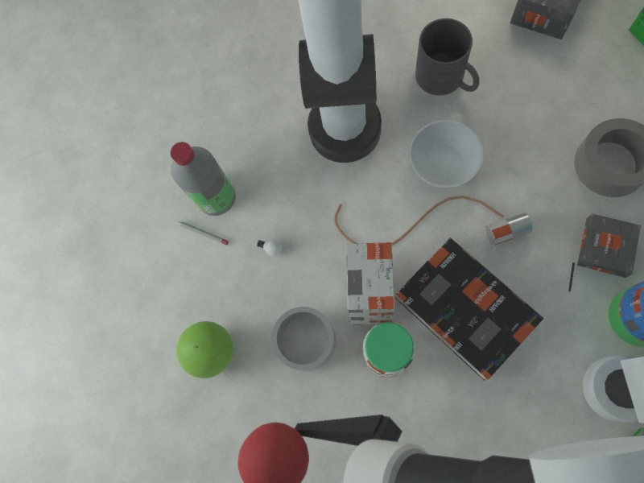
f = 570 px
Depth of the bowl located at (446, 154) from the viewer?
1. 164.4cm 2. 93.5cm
2
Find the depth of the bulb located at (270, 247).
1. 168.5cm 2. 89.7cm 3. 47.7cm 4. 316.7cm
2
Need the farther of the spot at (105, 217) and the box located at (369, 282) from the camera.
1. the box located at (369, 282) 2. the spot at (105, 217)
2
